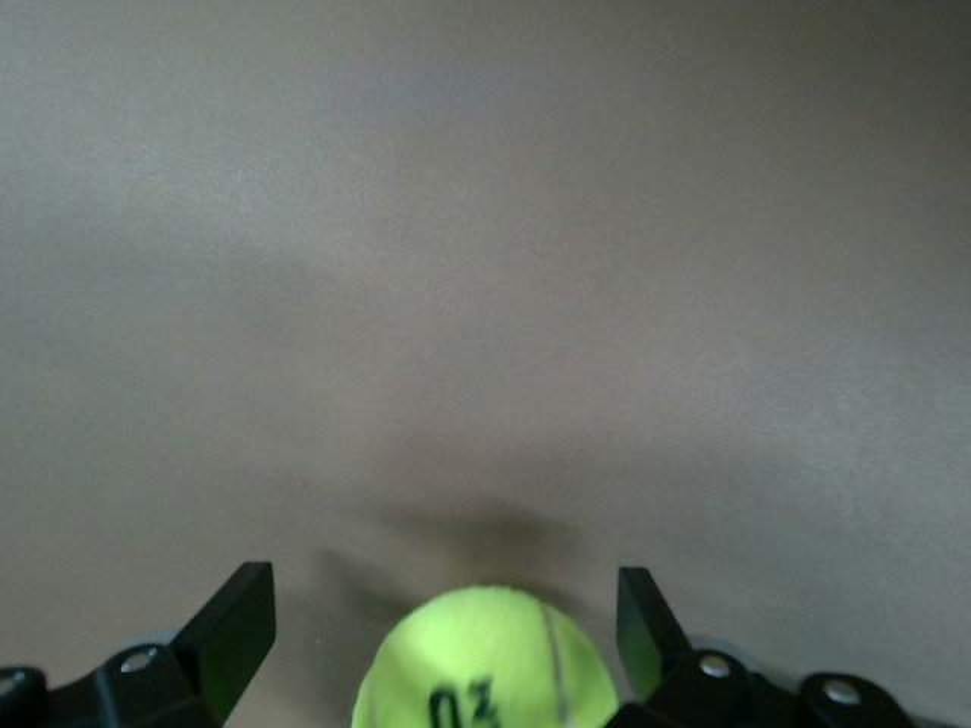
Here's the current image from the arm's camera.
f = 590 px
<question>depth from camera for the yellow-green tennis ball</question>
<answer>13.4 centimetres</answer>
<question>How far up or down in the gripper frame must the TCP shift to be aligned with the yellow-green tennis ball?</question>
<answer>down: 0.3 centimetres</answer>
